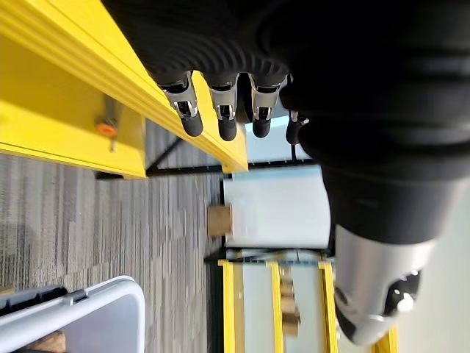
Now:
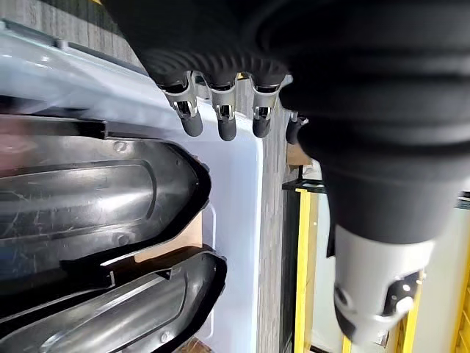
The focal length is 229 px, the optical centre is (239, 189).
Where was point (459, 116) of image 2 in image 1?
on the gripper
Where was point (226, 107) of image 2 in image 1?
on the gripper
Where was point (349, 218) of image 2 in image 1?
on the gripper
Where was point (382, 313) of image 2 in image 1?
on the gripper
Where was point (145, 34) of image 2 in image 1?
on the gripper
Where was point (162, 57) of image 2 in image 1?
on the gripper
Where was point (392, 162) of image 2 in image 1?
on the gripper
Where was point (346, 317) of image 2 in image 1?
on the gripper
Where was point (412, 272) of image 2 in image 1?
on the gripper
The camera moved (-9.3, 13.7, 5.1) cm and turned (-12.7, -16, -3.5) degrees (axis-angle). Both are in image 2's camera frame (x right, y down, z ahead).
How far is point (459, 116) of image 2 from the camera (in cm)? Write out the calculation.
Match in image 1: it moves with the camera, so can't triangulate
Depth by eye ≈ 4.5 cm
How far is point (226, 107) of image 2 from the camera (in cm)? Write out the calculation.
Match in image 1: it moves with the camera, so can't triangulate
Depth by eye ≈ 15.9 cm
